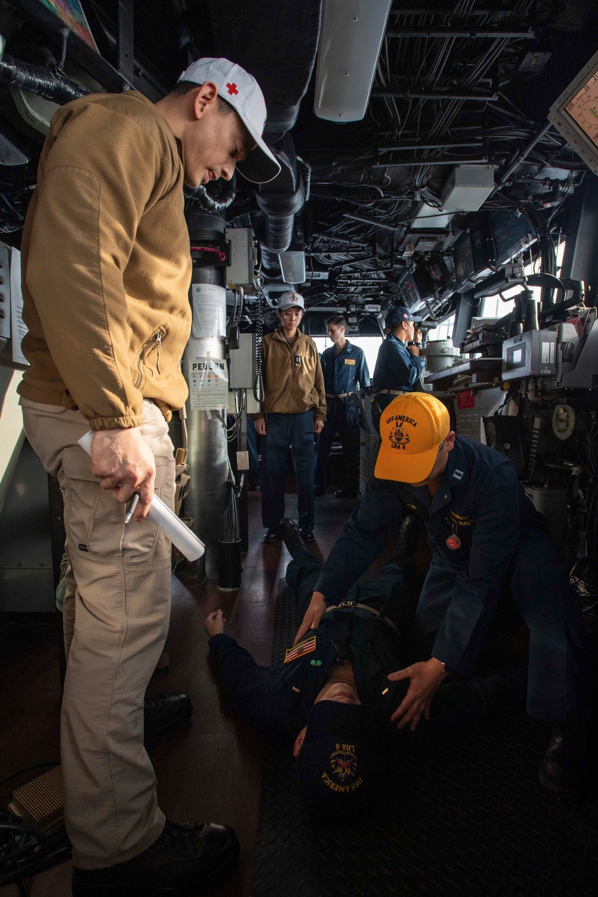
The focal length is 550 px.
**Question:** How broad is the black dress shoe @ (567, 760)?
**Answer:** Edge to edge, the black dress shoe @ (567, 760) spans 0.4 feet.

**Question:** Give your best guess for how wide the black ball cap with embroidery @ (339, 759) is.
**Answer:** Width-wise, the black ball cap with embroidery @ (339, 759) comes in at 0.6 feet.

**Question:** Could you tell me the width of the yellow uss america ball cap @ (411, 437)?
**Answer:** The real-world width of the yellow uss america ball cap @ (411, 437) is close to 0.6 feet.

